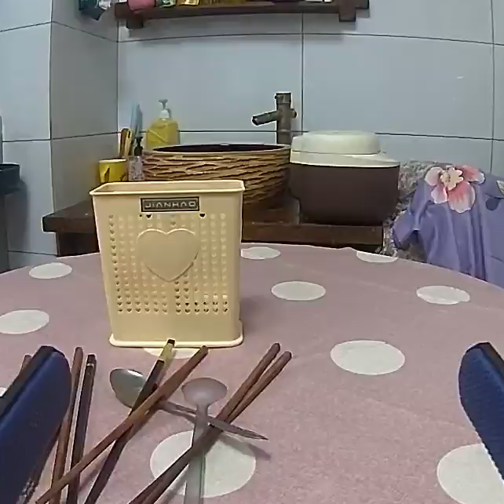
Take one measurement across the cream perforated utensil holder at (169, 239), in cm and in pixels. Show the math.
Actual span ≈ 12.8 cm
Edges: (102, 263), (239, 263)
Span in pixels = 239 - 102 = 137 px
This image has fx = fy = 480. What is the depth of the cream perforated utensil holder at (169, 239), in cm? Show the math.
Depth = focal length × actual span / span in pixels = 480 × 12.8 / 137 = 44.8 cm
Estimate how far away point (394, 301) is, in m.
0.57
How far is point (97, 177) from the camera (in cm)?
135.8
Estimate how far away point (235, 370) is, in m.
0.41
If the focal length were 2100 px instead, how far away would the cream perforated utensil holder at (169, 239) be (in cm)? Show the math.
Depth = focal length × actual span / span in pixels = 2100 × 12.8 / 137 = 196.2 cm
